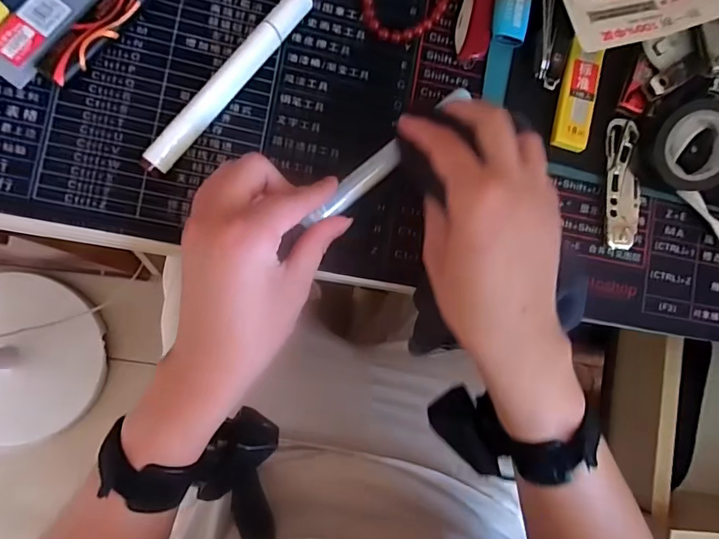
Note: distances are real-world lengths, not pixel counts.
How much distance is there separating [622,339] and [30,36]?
0.513m

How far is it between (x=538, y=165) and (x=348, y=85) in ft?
0.440

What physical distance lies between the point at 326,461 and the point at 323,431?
0.116 feet

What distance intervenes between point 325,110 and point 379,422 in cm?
30.9

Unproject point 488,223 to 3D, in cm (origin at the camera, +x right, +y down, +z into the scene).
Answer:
(6.7, -2.3, 24.1)

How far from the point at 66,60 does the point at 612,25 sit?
12.94 inches

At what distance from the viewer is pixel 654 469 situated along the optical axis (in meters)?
0.378

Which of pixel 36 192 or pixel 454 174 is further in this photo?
pixel 36 192

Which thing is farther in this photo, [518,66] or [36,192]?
[518,66]

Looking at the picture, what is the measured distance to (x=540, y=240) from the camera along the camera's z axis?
255 millimetres

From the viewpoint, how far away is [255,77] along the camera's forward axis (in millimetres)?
308

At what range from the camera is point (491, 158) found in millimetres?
253

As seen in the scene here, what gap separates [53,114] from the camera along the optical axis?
29.4 cm

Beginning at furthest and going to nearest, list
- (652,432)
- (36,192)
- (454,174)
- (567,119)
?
(652,432)
(567,119)
(36,192)
(454,174)

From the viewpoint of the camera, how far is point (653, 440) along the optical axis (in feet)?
1.266

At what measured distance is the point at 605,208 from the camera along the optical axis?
1.054 ft

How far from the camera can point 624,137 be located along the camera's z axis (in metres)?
0.324

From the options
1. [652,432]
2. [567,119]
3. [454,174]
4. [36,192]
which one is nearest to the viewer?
[454,174]

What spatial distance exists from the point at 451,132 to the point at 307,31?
12.1 cm

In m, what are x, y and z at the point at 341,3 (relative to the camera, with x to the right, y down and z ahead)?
(-0.011, -0.172, 0.323)

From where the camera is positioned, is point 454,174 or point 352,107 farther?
point 352,107

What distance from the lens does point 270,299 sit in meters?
0.251

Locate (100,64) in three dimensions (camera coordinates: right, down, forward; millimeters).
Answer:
(-153, -120, 298)
